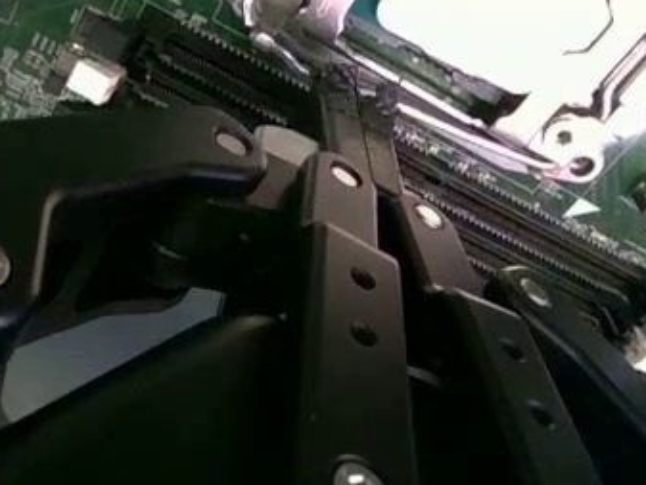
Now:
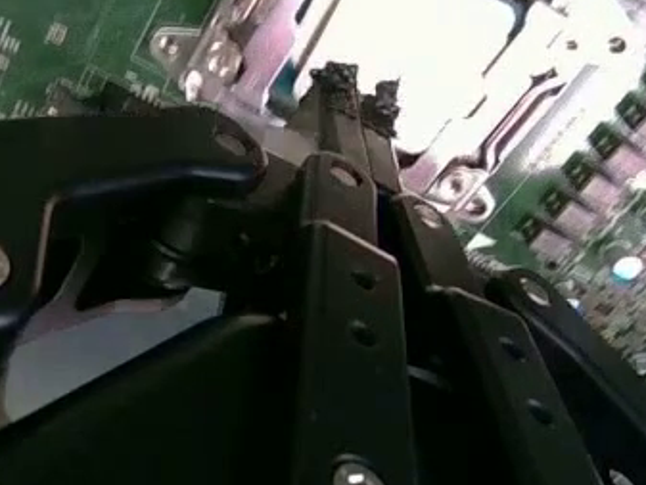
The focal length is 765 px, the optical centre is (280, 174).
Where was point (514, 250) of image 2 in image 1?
[622, 218]
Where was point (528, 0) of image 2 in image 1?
out of view
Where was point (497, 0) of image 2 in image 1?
out of view
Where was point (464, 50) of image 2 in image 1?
out of view
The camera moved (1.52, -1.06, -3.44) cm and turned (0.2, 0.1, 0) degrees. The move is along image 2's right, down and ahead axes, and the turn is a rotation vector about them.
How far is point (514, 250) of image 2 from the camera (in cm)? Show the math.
Match in image 1: (622, 218)
Lens distortion: small
With the camera's turn undone = (622, 218) rotated by (-0.2, -0.1, 0) degrees = (620, 221)
Disparity in x = 620 − 514 = 106 px
Pixels from centre = 620 − 280 = 340 px
Depth = (focal length × move right − pixels from centre × move ahead) / disparity = (765 × 1.52 − 340 × (-3.44)) / 106 = (1162.8 − (-1169.6)) / 106 = 2332.4 / 106 = 22.0 cm
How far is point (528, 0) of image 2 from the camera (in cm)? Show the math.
Match in image 1: out of view, so can't triangulate
Estimated depth ≈ 17.3 cm
